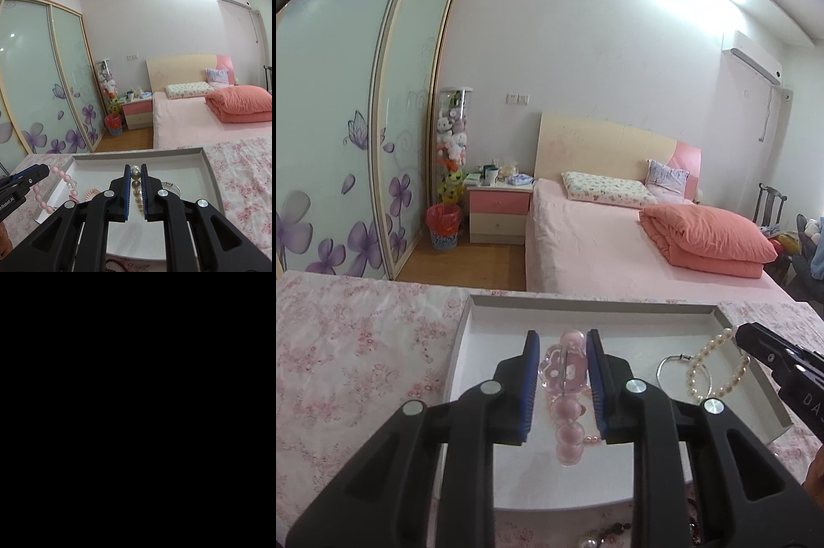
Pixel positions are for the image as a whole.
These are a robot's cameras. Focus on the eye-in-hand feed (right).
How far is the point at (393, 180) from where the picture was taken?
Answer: Its depth is about 1309 mm.
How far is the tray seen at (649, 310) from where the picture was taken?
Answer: Its depth is about 301 mm.
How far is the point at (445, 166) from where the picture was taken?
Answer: Its depth is about 1736 mm.
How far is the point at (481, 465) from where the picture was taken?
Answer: Its depth is about 46 mm.
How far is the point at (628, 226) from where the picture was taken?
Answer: Its depth is about 1432 mm.
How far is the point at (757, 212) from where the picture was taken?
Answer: Its depth is about 1885 mm.
